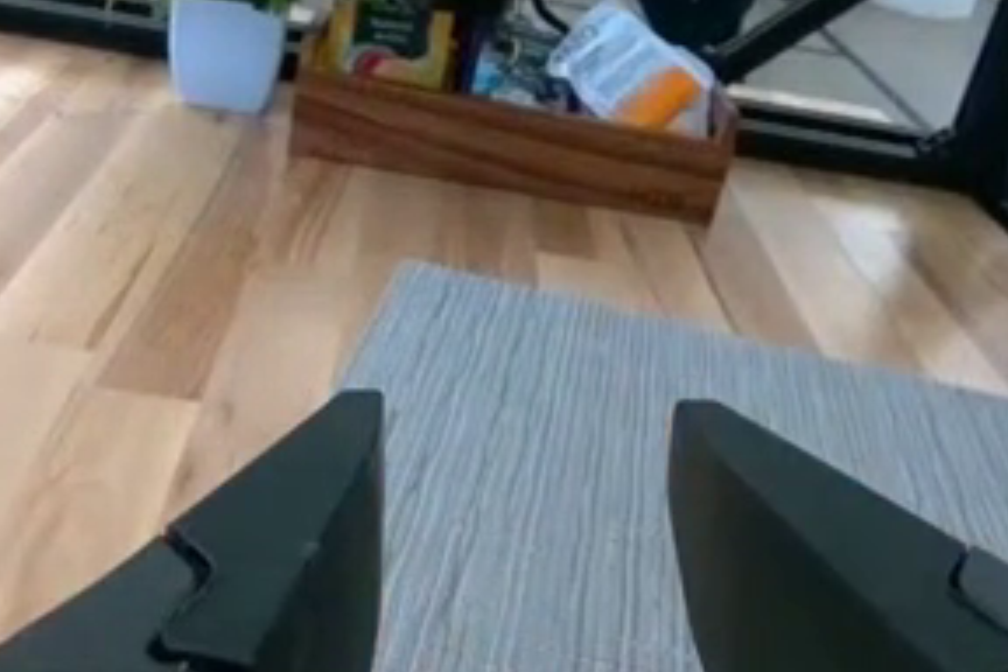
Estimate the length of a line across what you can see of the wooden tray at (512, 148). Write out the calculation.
Real span ~ 24.0 cm
Edge pixels: (293, 132), (726, 161)
Span in the image = sqrt((726 - 293)**2 + (161 - 132)**2) = 434 px
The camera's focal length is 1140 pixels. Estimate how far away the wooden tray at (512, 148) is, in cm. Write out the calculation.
Depth = focal length * real span / span in the image = 1140 * 24.0 / 434 = 63.0 cm
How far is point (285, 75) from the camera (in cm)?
72.5
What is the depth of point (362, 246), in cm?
54.1
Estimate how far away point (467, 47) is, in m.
0.645
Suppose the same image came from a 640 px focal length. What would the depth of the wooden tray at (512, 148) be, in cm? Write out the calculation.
Depth = focal length * real span / span in the image = 640 * 24.0 / 434 = 35.4 cm
